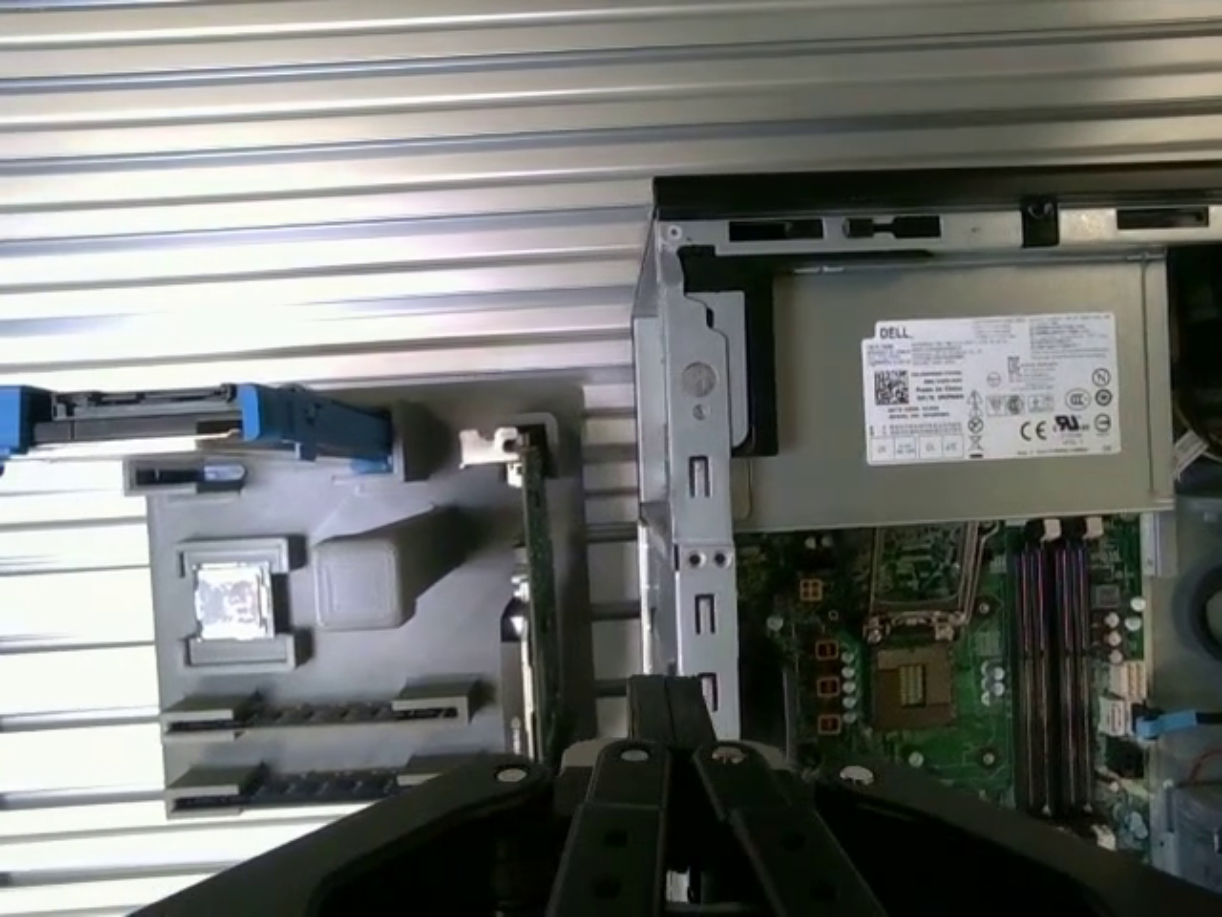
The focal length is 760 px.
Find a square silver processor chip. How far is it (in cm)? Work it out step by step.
Location: (231, 591)
Endpoints: (195, 601), (272, 601)
Size in pixels = 272 - 195 = 77 px
Real size: about 3.7 cm
Distance from the camera = focal length * real size / size in pixels = 760 * 3.7 / 77 = 36.5 cm
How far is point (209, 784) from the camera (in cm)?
35.4
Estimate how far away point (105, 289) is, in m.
0.377
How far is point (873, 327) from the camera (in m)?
0.223
